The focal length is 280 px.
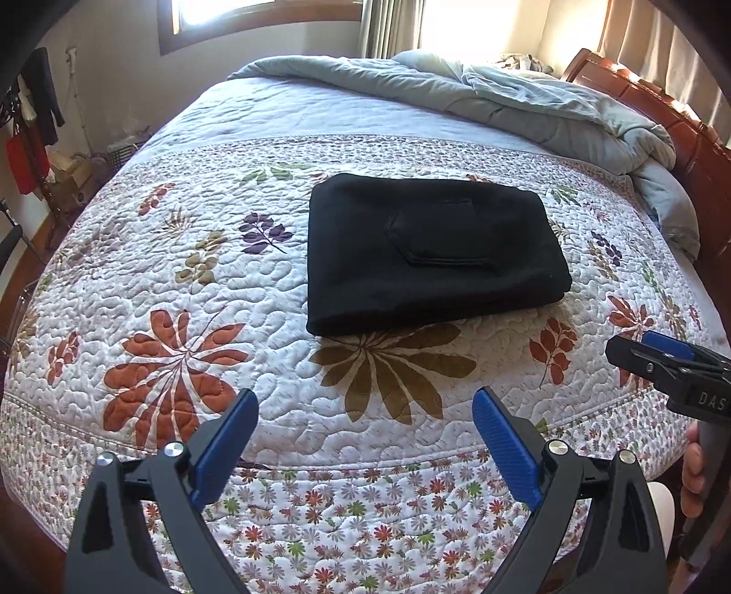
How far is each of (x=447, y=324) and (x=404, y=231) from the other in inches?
4.16

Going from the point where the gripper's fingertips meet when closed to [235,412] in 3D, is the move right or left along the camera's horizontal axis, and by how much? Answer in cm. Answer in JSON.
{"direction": "left", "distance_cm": 5.2}

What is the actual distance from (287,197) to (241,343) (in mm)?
238

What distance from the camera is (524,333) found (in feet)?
0.903

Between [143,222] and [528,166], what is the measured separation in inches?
32.01

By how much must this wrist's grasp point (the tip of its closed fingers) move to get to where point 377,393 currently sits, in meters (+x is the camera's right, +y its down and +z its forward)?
(0.011, 0.035, 0.101)

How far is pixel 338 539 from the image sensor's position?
0.529 ft

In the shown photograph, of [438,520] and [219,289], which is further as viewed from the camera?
[219,289]

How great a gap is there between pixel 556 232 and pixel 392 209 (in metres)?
0.307

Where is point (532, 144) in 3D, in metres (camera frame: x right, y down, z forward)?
(0.517, -0.519, 0.644)

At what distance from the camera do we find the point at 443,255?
10.60 inches

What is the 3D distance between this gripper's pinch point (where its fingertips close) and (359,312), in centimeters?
10.5

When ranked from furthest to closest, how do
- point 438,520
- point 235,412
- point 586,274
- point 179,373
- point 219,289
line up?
point 586,274 > point 219,289 > point 179,373 > point 438,520 > point 235,412

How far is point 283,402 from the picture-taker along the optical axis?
8.50 inches

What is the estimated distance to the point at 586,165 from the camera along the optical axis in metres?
0.567

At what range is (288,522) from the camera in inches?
6.53

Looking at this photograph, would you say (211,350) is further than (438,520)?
Yes

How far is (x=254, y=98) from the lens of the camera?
74.5 cm

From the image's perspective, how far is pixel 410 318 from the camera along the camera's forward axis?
246 millimetres

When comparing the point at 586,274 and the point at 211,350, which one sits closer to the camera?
the point at 211,350

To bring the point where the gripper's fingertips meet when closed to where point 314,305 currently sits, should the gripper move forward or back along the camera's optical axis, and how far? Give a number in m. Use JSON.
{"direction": "forward", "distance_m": 0.104}

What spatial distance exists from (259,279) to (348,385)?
148mm

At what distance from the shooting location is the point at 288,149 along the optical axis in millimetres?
505

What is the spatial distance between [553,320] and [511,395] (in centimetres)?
12.2

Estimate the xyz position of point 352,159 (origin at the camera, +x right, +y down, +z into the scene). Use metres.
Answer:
(-0.024, -0.289, 0.479)

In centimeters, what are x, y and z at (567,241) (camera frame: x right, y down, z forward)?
(34.0, -11.8, 37.2)

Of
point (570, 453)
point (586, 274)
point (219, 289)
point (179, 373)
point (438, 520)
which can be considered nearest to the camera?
point (570, 453)
